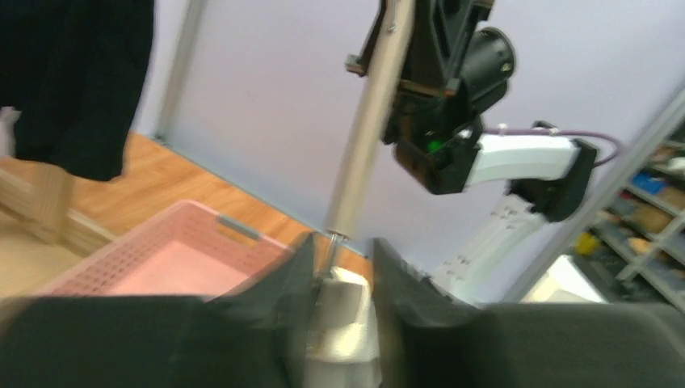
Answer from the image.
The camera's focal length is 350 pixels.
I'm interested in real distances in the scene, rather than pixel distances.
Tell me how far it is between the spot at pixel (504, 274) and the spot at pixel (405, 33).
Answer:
approx 83.7 centimeters
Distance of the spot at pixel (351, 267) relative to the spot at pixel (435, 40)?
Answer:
It comes to 65.1 centimeters.
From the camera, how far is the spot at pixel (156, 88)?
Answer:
Close to 86.7 centimeters.
